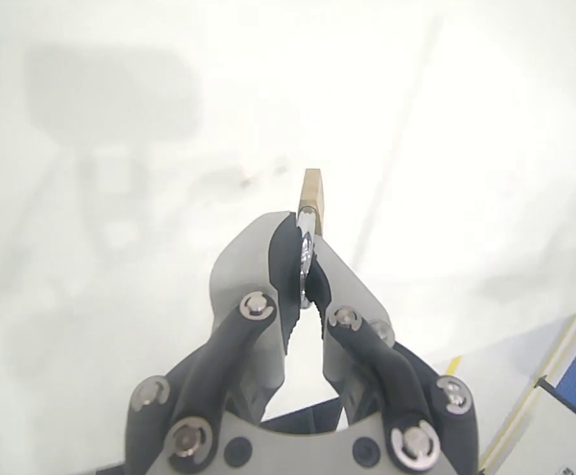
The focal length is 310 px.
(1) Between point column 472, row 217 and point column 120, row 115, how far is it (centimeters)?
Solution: Straight line: 30.6cm.
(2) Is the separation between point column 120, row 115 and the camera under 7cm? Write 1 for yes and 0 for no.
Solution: 0
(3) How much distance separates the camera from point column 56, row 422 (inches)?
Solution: 8.4in, roughly.
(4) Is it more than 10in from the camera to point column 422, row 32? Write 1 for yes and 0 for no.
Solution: 0
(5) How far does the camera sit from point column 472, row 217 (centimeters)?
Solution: That's 29.5cm.
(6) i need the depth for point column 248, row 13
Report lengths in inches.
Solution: Looks like 6.1in.
